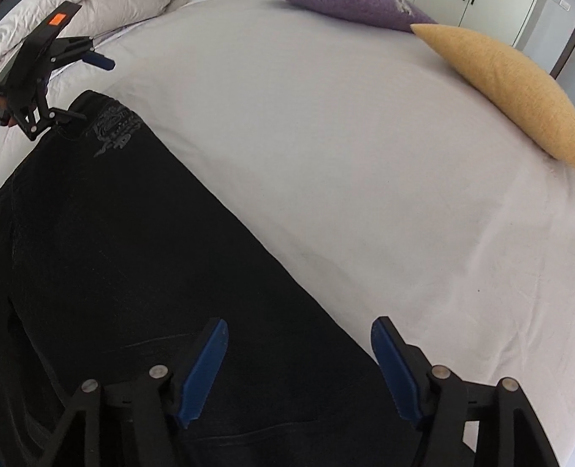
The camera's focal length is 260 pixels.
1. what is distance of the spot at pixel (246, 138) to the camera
24.5 cm.
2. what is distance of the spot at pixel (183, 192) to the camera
20.0 cm.
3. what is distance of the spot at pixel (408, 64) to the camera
36.1 cm.
